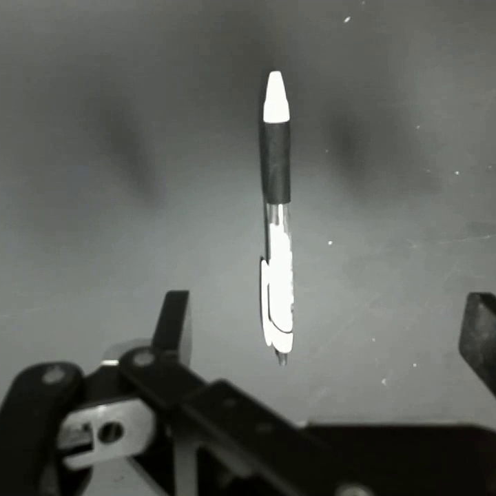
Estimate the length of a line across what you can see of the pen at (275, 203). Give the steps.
Actual span: about 13.8 cm
Edges: (275, 71), (277, 355)
Span in pixels = sqrt((277 - 275)^2 + (355 - 71)^2) = 284 px
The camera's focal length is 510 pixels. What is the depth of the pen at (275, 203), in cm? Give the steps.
Distance from the camera = focal length * actual span / span in pixels = 510 * 13.8 / 284 = 24.8 cm
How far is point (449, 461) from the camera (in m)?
0.086
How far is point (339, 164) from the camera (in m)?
0.226
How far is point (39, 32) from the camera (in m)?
0.194
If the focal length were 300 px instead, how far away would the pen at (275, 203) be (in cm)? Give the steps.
Distance from the camera = focal length * actual span / span in pixels = 300 * 13.8 / 284 = 14.6 cm
